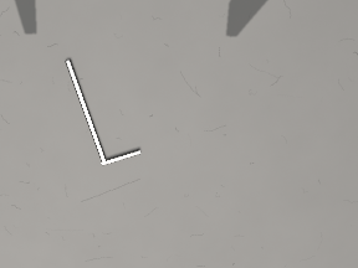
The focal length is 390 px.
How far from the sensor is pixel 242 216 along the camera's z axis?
0.977 ft

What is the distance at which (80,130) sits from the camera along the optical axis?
257 millimetres

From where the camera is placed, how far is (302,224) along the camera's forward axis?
30.7 cm

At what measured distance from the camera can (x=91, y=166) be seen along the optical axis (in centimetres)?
26.6

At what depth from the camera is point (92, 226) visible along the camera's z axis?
280mm

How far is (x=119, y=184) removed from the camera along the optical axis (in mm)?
274
